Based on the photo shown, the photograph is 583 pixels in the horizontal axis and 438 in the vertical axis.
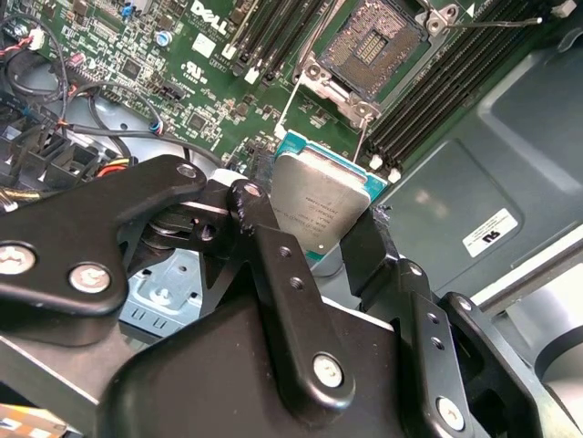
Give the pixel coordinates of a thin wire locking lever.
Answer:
(506,23)

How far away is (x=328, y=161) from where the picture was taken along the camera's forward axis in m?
0.138

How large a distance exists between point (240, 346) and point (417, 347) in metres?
0.042

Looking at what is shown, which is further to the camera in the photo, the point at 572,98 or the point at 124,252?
the point at 572,98

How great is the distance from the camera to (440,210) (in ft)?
0.813

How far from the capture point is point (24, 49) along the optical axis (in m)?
0.255

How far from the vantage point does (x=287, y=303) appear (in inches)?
2.89

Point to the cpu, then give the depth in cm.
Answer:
[319,205], 14.4 cm

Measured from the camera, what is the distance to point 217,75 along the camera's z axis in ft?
0.865

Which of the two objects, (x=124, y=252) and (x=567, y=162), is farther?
(x=567, y=162)

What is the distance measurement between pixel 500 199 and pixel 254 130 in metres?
0.180

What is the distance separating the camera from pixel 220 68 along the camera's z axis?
0.856ft

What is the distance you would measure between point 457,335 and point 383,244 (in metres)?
0.037

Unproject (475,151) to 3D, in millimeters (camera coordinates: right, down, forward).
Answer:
(128, -46, 248)

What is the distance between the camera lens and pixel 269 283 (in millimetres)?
78

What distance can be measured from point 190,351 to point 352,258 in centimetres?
8.9

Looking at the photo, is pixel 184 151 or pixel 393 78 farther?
pixel 184 151

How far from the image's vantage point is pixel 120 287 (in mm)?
64

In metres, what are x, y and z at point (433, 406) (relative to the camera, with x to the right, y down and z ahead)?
(0.027, 0.036, 0.068)
